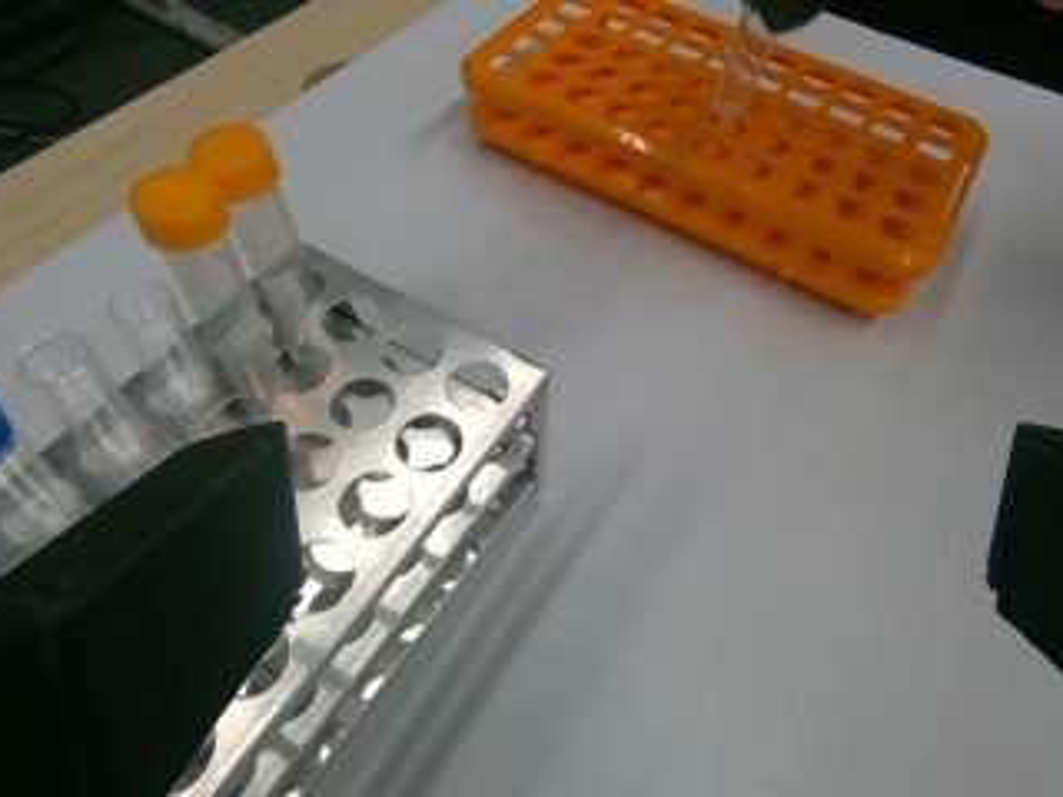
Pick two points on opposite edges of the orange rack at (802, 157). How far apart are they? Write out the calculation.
True size ≈ 24.1 cm
Opposite edges: (486, 40), (950, 230)
Size in the image = √((950 − 486)² + (230 − 40)²) = 501 px
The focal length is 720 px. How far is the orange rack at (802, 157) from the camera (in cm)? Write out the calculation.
Distance = focal length × true size / size in the image = 720 × 24.1 / 501 = 34.6 cm
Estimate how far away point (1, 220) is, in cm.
36.4
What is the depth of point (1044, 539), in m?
0.08
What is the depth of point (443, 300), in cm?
33.0
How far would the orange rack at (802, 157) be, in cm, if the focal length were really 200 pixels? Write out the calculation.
Distance = focal length × true size / size in the image = 200 × 24.1 / 501 = 9.6 cm
